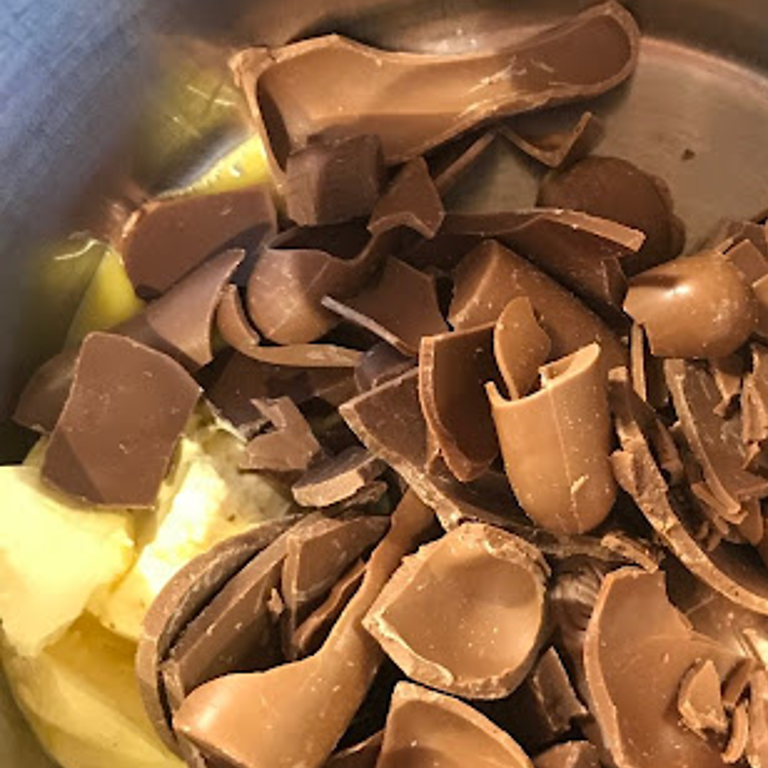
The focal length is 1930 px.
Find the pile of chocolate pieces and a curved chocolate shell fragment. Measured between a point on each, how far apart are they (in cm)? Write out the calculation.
Pile of chocolate pieces: at (549, 534), depth ≈ 26.1 cm
Curved chocolate shell fragment: at (427, 86), depth ≈ 28.1 cm
Gap across the image ≈ 6.7 cm
Depth gap = 28.1 - 26.1 = 2.0 cm
Total distance = sqrt(gap across the image^2 + depth gap^2) = sqrt(6.7^2 + 2.0^2) = 7.0 cm
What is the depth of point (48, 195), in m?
0.261
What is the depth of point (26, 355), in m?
0.265
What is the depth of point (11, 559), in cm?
24.8
